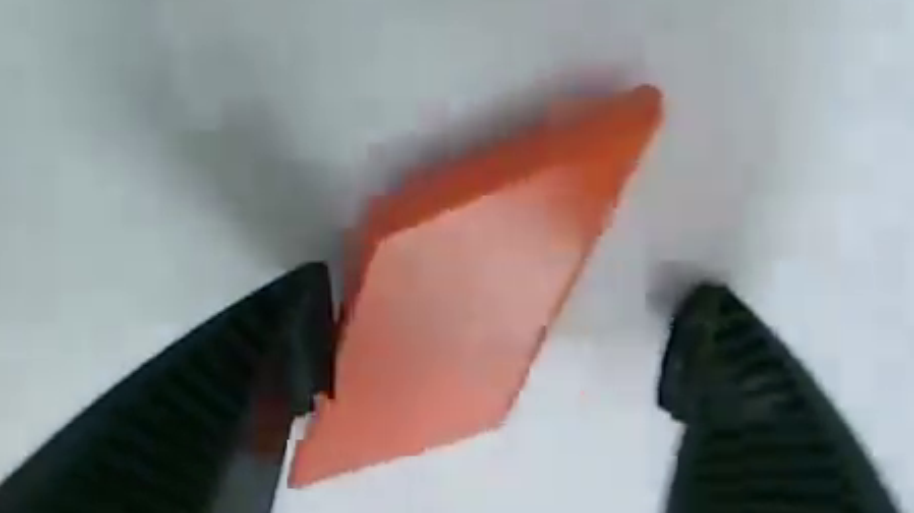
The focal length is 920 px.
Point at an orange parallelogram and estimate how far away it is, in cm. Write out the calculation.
Location: (485, 288)
Edges: (358, 227), (548, 326)
Size in the image = √((548 − 358)² + (326 − 227)²) = 214 px
Real size ≈ 3.0 cm
Depth = focal length × real size / size in the image = 920 × 3.0 / 214 = 12.9 cm
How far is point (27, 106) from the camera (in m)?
0.121
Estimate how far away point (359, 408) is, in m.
0.139
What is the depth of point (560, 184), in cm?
11.6
